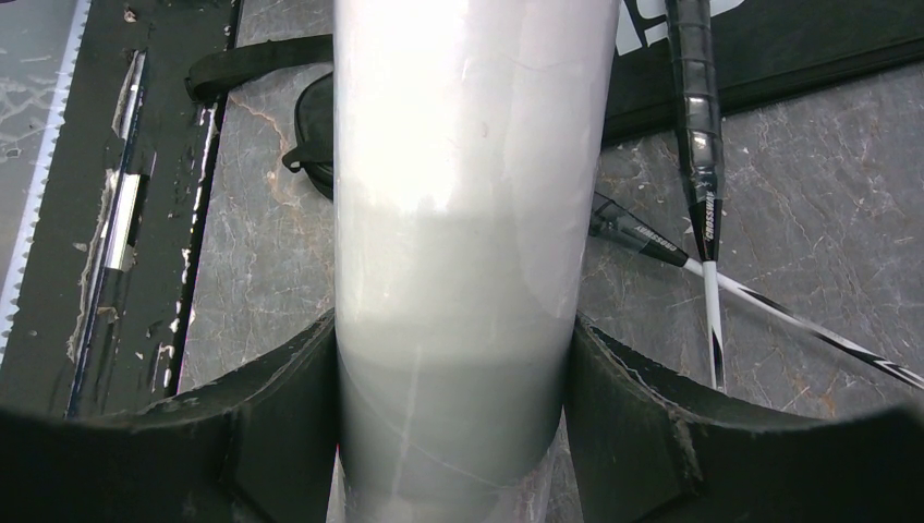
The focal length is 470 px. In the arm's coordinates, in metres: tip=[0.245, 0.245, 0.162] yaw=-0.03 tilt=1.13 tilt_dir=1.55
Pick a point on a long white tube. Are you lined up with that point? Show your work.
Long white tube: pixel (473, 76)
Spot straight below the gripper: (454, 316)
Offset right in the picture ≈ 0.006 m
Offset up in the picture ≈ 0.032 m
Picture right, in the arm's axes = (cos(yaw), sin(yaw)) = (cos(-0.03), sin(-0.03)) = (1.000, -0.030)
Picture up, in the arm's axes = (-sin(yaw), cos(yaw)) = (0.030, 1.000)
Move = offset right × picture right + offset up × picture up = 0.006 × (1.000, -0.030) + 0.032 × (0.030, 1.000) = (0.007, 0.032) m
New position = tip + move = (0.245, 0.245) + (0.007, 0.032) = (0.252, 0.277) m
Length of the move = √(0.007² + 0.032²) = 0.033 m
Lined up (within 0.02 m)? 0.033 ≥ 0.02, so no
